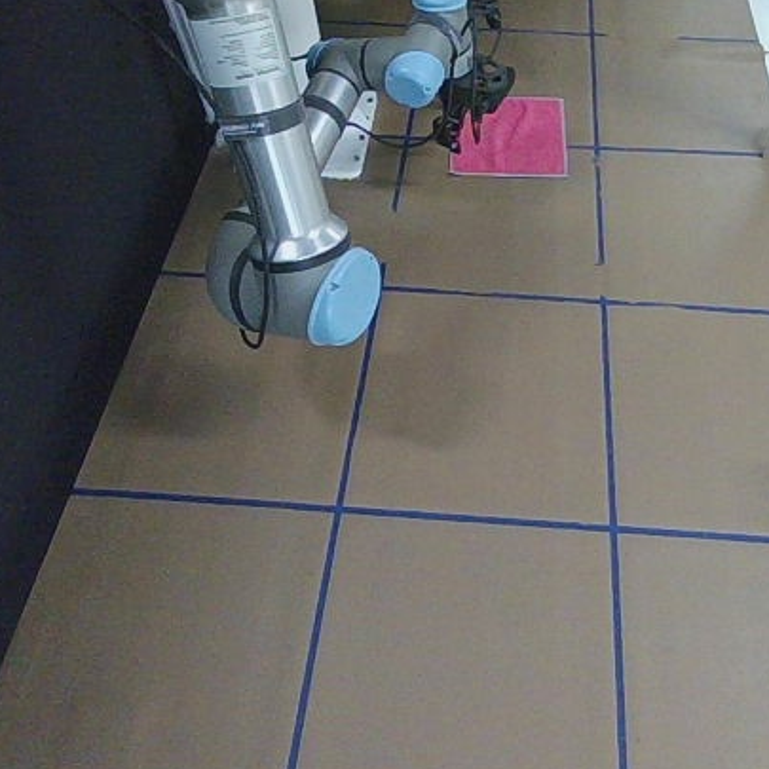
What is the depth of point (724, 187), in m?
1.40
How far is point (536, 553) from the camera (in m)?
0.99
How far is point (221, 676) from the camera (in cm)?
89.9
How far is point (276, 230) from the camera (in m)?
0.76
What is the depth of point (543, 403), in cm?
112.5
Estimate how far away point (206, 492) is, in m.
1.04
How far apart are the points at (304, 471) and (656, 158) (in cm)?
93.2
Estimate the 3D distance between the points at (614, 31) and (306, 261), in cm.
125.4
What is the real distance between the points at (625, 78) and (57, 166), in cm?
116.4
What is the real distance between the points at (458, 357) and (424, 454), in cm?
18.0
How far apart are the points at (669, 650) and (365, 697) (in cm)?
39.6
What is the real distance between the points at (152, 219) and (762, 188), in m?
1.23
